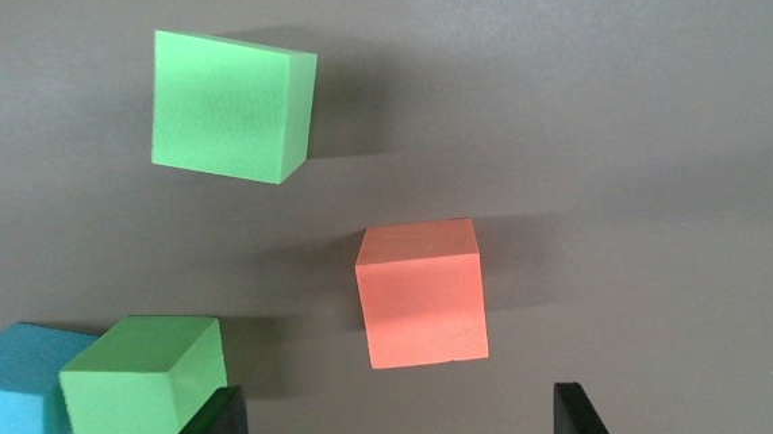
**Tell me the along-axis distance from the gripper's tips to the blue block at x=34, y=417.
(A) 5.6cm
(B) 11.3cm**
B

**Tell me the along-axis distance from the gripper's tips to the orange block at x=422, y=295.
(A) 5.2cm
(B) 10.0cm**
B

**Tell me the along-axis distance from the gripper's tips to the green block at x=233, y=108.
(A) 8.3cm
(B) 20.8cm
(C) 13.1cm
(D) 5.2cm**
A

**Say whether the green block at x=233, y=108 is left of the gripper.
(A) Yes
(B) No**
A

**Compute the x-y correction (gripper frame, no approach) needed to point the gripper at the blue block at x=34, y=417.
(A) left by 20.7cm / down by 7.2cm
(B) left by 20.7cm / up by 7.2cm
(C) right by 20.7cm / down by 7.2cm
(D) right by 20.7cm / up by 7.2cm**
A

